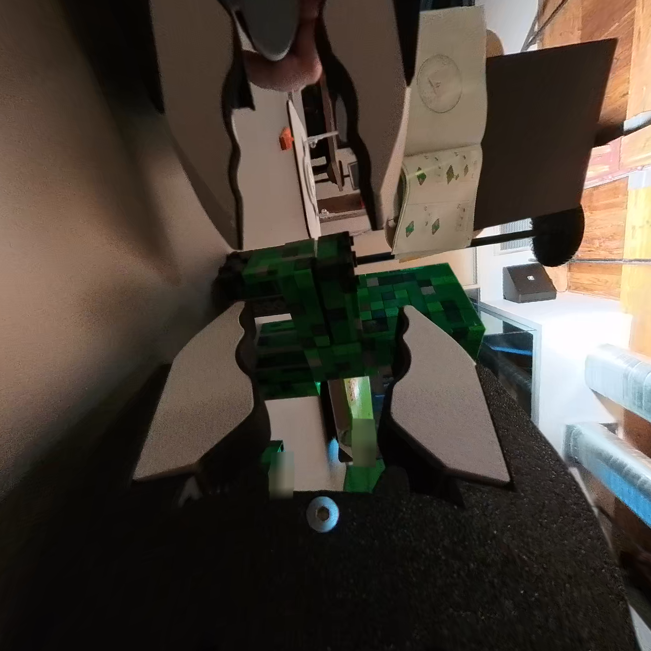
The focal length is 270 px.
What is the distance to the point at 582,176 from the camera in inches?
23.29

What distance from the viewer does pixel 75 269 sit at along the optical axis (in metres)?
0.084

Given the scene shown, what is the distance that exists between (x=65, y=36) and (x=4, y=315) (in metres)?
0.096

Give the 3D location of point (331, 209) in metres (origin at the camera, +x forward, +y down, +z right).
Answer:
(2.513, -1.072, 0.058)

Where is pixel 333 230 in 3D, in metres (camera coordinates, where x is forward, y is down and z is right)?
(3.831, -1.329, 0.112)

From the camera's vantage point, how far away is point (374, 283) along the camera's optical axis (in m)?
0.186

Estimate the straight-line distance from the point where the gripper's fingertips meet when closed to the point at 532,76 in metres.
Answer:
0.671

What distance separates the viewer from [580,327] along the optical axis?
2.534 metres

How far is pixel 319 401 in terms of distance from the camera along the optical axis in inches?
16.47

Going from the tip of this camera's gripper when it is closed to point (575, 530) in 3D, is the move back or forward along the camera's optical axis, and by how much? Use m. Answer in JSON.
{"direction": "back", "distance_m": 0.092}

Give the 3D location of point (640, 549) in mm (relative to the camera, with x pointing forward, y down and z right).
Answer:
(2516, 2060, 2907)

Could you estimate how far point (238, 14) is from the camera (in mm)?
125

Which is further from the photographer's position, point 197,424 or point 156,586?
point 197,424

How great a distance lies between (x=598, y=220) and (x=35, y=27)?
440.4cm

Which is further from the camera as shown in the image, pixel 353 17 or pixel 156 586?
pixel 353 17

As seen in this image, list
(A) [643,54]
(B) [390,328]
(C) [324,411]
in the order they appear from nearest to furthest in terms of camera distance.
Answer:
1. (B) [390,328]
2. (C) [324,411]
3. (A) [643,54]

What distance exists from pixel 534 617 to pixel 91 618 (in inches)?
2.47

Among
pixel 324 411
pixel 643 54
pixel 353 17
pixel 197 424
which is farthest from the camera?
pixel 643 54

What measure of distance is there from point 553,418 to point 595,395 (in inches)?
16.43

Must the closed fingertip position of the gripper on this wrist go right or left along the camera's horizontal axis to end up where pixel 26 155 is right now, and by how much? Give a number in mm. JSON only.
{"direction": "left", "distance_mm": 82}

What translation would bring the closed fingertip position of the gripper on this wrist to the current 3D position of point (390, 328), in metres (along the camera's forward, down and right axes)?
(0.009, 0.011, 0.036)

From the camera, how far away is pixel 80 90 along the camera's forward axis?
9.3 centimetres

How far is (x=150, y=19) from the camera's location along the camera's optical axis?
0.302ft

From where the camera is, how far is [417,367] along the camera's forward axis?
88mm

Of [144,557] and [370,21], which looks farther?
[370,21]

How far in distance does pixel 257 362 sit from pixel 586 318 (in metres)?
3.397

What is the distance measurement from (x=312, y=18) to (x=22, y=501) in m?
0.211
